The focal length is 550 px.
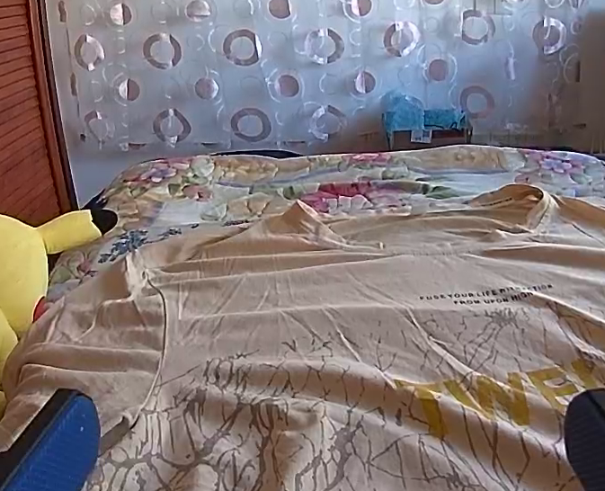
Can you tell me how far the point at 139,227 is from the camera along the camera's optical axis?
1.121 m

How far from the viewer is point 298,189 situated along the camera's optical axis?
1.340 meters

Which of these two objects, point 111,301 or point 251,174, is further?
point 251,174

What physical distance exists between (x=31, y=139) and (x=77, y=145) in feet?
3.657

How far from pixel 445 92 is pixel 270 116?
70.6 cm

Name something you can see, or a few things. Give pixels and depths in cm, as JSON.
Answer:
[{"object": "shirt", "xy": [343, 448], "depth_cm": 25.9}]

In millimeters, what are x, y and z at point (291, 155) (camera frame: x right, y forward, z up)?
(-32, 1580, 259)

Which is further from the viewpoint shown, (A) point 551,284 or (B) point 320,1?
(B) point 320,1

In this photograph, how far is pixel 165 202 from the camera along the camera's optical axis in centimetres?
127.2

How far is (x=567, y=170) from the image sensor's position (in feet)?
4.629

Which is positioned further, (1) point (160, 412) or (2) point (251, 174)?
(2) point (251, 174)

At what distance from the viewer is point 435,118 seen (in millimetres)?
2051

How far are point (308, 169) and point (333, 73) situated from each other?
0.788 meters

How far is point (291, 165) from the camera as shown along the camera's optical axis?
1.487m

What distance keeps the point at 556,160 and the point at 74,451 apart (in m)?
1.610

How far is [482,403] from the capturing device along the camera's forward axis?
0.942ft

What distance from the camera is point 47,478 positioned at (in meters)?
0.085

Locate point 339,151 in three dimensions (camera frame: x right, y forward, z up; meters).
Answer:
(0.147, 2.210, 0.378)
